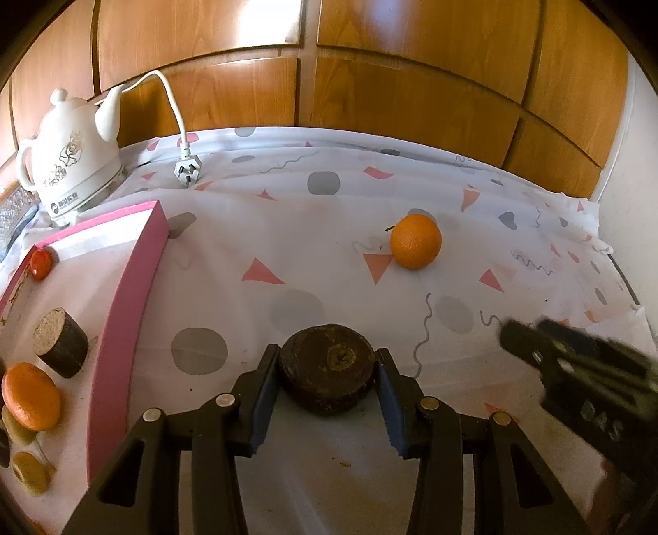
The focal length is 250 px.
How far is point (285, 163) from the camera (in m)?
0.269
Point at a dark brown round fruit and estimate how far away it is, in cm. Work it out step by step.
Location: (325, 363)
Edges: (281, 377), (374, 361)
Span in pixels = √((374 − 281)² + (377 − 361)²) = 94 px
Actual span ≈ 3.9 cm
Distance = focal length × actual span / span in pixels = 250 × 3.9 / 94 = 10.4 cm
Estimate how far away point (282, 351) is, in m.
0.103
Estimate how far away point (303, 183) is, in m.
0.221
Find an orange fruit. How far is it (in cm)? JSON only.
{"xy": [416, 235], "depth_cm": 15.8}
